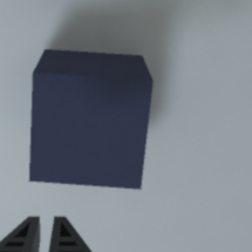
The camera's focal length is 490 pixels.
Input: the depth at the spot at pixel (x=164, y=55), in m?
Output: Approximately 0.215 meters.
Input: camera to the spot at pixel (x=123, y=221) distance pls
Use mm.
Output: Approximately 243 millimeters.
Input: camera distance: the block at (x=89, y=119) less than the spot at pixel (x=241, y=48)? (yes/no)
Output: Yes.
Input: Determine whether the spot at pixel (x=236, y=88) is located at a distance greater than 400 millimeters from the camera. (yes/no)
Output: No.
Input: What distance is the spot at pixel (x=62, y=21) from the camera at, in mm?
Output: Approximately 207 millimeters.
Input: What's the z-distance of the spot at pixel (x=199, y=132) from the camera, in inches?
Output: Approximately 9.0 inches.
